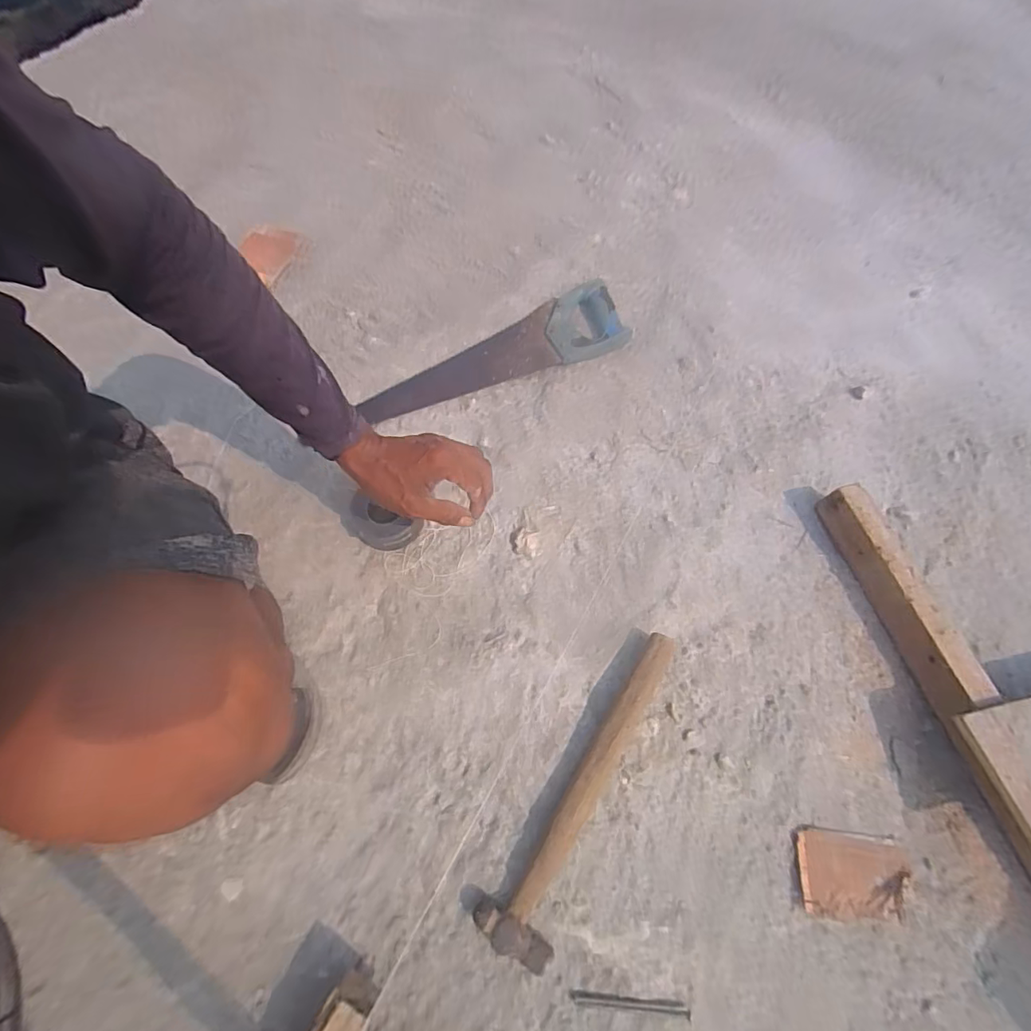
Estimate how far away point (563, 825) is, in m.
0.52
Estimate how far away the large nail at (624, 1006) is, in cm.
46.2
